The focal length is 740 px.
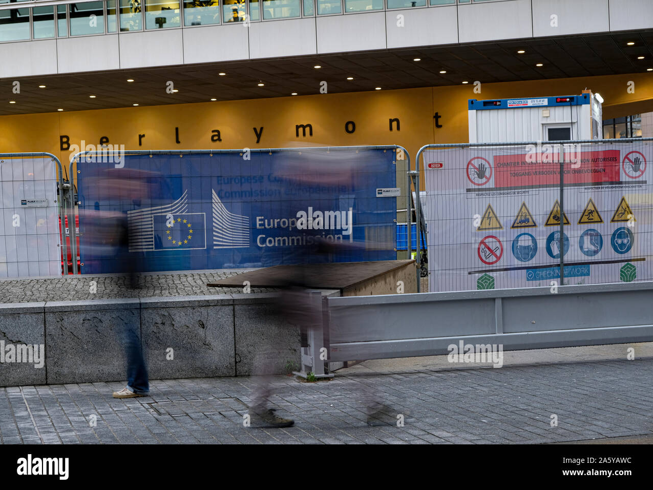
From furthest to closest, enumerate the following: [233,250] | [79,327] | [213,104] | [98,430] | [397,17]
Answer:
1. [213,104]
2. [397,17]
3. [233,250]
4. [79,327]
5. [98,430]

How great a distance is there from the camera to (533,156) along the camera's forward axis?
887cm

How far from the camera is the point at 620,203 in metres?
9.04

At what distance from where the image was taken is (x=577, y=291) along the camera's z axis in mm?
8368

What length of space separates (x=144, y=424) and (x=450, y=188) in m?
4.56

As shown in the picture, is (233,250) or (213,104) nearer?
(233,250)

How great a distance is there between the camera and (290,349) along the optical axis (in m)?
8.05

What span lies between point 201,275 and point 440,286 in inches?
132

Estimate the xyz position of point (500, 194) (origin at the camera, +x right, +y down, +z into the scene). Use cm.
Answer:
(208, -61, 886)

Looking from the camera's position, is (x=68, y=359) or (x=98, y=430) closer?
(x=98, y=430)

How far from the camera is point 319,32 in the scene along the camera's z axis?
959 inches

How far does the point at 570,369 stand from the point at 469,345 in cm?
107

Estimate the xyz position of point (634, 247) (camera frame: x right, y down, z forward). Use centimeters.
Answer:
(380, 3, 914)

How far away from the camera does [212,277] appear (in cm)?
993

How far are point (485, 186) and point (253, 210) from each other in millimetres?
3094

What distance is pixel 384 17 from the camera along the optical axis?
24.0 meters

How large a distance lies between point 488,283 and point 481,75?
21.6 m

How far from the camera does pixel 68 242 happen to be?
31.6ft

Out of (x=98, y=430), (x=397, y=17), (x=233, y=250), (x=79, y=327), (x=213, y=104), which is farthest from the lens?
(x=213, y=104)

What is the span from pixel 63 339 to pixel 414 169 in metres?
4.91

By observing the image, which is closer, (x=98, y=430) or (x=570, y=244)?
(x=98, y=430)

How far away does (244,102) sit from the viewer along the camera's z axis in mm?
32520

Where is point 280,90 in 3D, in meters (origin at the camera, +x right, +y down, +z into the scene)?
(-1.90, -6.37, 30.60)
